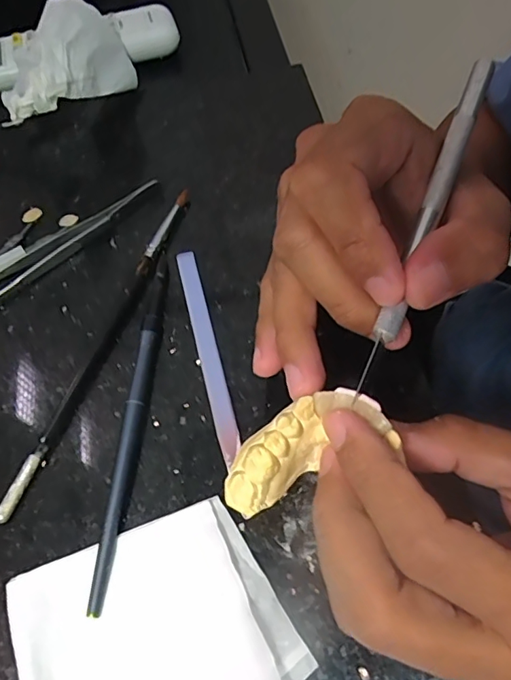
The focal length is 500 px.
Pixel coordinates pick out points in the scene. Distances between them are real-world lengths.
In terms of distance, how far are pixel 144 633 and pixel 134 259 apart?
0.177 meters

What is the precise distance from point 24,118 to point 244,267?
0.180 m

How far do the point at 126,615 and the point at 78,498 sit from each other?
51 millimetres

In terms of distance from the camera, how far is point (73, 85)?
1.059 feet

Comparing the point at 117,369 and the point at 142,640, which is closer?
the point at 142,640

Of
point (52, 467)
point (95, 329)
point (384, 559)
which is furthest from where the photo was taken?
point (95, 329)

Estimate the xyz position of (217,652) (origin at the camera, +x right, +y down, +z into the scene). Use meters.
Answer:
(-0.014, 0.111, 0.176)

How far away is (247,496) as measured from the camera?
5.96 inches

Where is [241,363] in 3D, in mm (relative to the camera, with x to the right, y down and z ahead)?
(-7, 11, 235)

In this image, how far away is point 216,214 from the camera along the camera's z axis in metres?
0.282

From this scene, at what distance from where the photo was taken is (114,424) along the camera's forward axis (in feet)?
0.735

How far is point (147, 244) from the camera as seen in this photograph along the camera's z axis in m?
0.267

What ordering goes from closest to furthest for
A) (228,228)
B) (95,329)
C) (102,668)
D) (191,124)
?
(102,668) < (95,329) < (228,228) < (191,124)

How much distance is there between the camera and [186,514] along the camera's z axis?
197mm

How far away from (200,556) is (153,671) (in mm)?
41

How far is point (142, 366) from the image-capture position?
229 mm

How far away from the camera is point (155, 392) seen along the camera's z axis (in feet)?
0.755

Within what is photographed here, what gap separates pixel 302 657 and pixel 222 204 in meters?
0.223

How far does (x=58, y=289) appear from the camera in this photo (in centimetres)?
26.2

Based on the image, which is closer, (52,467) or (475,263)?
(475,263)

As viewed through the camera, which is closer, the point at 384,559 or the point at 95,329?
the point at 384,559

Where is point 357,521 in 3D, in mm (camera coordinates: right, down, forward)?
(29, 51, 140)

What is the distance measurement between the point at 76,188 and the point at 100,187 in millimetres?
14
